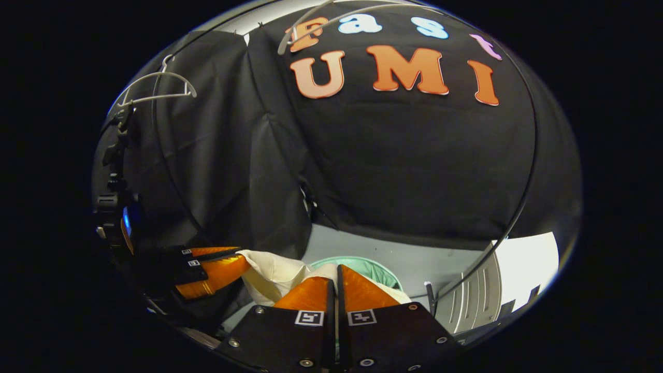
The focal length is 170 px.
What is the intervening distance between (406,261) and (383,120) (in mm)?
812

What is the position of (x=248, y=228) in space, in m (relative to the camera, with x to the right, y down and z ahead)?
(-0.508, 0.262, 0.883)

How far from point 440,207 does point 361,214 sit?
47.7 centimetres

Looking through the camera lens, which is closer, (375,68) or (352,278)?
(352,278)

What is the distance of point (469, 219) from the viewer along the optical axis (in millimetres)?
704

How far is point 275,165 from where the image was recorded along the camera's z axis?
3.195 feet

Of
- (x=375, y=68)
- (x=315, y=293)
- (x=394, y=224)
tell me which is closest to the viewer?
(x=315, y=293)

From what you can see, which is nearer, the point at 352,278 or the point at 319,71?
the point at 352,278

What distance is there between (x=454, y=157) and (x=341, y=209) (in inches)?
29.57

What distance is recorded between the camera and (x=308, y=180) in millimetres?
1055

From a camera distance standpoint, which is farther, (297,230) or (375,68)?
(297,230)

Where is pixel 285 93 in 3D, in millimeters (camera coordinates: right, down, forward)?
(-295, -681, 834)

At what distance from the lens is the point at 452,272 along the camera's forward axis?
57.7cm

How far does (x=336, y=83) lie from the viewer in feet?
2.277

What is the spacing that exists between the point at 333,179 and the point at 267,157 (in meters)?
0.429

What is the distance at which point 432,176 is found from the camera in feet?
2.387

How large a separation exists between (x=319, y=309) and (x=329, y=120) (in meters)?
0.898

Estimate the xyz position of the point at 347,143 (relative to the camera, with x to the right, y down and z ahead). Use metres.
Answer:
(0.077, -0.279, 0.841)

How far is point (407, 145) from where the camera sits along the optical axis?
72.1 cm

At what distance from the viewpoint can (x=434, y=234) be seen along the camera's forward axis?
82.8cm

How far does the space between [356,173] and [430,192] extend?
42.6 centimetres

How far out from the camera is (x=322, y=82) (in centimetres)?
71.9

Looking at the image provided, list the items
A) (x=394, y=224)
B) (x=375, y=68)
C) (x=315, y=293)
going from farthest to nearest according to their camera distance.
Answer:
(x=394, y=224)
(x=375, y=68)
(x=315, y=293)
